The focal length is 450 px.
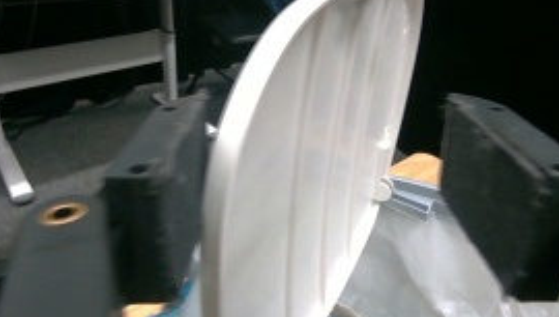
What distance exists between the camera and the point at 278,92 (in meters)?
0.111

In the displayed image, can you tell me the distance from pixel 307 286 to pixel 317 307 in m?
0.025

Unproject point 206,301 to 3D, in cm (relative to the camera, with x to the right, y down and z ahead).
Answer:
(-1.4, 2.7, 8.6)

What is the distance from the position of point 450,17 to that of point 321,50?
139.5 centimetres

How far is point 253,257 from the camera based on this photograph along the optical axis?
0.128 metres

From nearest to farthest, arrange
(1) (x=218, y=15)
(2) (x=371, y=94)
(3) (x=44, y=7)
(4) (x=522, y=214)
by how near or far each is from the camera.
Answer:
(4) (x=522, y=214)
(2) (x=371, y=94)
(3) (x=44, y=7)
(1) (x=218, y=15)

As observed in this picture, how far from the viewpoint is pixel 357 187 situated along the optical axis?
217 mm

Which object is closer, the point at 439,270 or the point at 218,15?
the point at 439,270

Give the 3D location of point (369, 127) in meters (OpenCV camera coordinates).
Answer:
(0.042, -0.014, 0.206)

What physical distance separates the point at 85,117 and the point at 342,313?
208.1cm

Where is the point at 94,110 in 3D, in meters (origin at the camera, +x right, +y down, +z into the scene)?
(-0.879, -0.228, 2.151)

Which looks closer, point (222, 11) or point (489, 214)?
point (489, 214)

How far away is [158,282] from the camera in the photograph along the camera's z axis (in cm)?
8.1

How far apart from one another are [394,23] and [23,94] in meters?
2.093

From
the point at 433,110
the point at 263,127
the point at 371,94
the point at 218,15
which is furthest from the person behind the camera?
the point at 218,15

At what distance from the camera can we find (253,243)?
12.5 centimetres

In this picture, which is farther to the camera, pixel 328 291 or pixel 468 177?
pixel 328 291

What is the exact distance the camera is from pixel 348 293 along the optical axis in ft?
0.924

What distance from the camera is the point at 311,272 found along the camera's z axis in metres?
0.189

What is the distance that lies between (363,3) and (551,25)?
1202 mm

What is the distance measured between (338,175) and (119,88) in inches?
88.72

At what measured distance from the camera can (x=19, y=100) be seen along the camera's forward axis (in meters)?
1.926

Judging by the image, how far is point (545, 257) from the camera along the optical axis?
0.076 m
